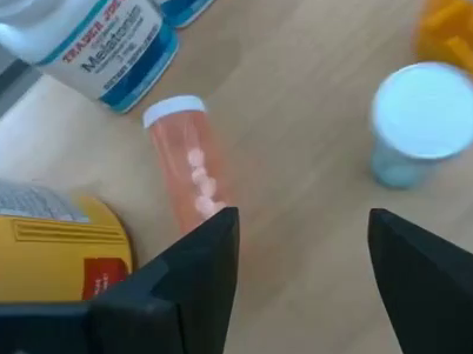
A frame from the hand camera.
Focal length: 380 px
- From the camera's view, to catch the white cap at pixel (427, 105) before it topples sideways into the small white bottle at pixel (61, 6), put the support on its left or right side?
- Left
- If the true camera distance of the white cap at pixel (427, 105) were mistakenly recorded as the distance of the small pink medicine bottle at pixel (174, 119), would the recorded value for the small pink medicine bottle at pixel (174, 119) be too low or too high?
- Too low
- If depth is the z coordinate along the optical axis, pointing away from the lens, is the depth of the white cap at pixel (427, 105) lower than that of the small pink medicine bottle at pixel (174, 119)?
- Yes
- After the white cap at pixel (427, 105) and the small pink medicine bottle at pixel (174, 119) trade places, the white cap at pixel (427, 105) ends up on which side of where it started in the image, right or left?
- Left
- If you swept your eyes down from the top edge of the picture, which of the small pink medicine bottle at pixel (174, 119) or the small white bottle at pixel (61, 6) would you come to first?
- The small white bottle
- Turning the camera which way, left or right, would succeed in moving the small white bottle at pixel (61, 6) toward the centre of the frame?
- Left
